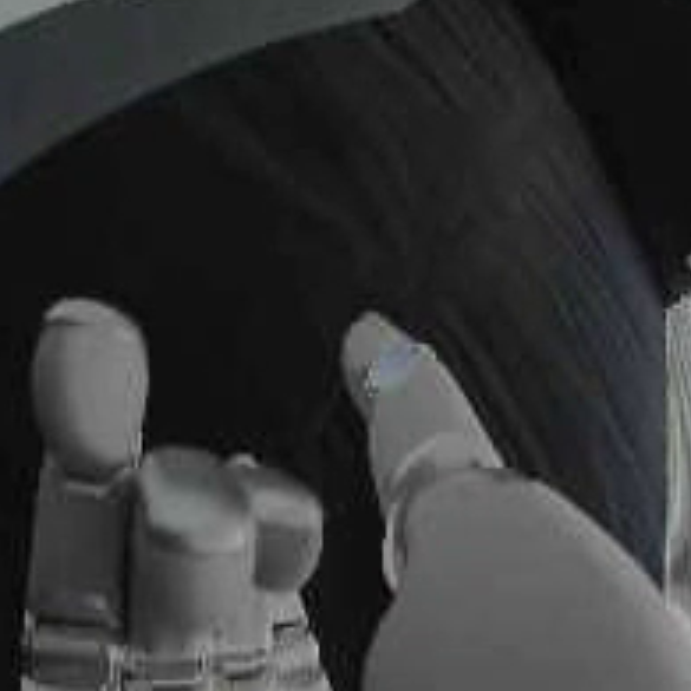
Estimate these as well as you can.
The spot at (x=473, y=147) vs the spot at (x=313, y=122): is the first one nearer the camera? No.
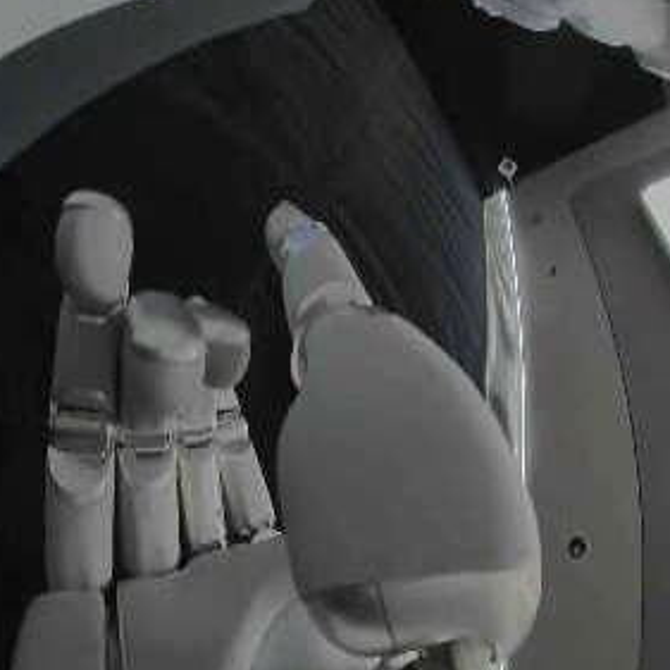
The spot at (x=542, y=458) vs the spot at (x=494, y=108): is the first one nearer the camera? Yes.
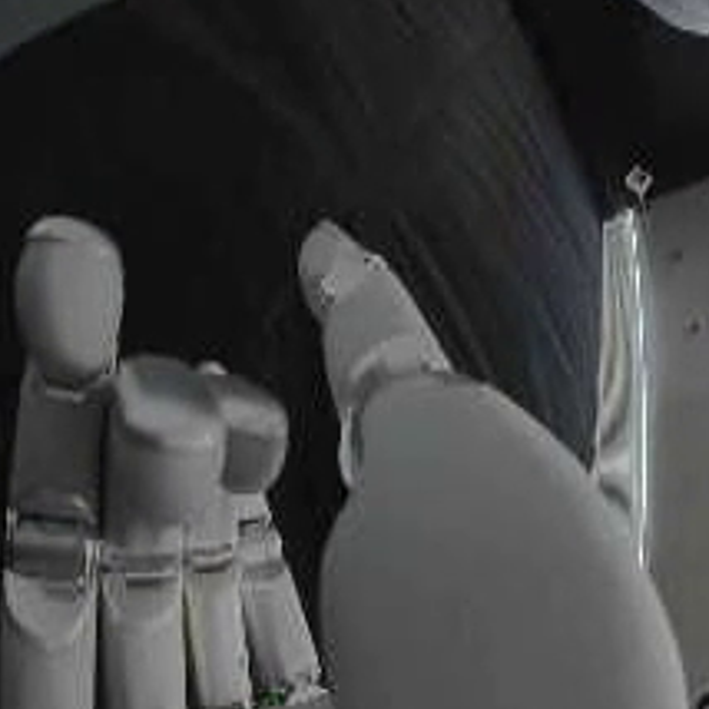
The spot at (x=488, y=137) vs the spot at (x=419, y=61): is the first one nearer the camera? No.
